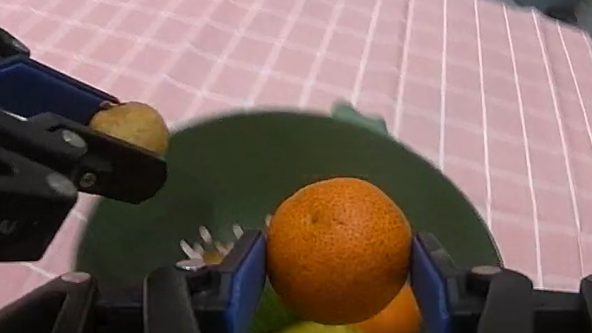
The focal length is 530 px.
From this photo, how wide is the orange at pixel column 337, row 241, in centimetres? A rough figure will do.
Approximately 4 cm.
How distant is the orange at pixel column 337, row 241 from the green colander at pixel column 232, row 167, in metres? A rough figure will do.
roughly 0.17 m
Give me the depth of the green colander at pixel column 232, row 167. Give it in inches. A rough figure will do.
Its depth is about 11 in.
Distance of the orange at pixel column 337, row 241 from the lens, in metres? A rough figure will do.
0.14 m from the camera.
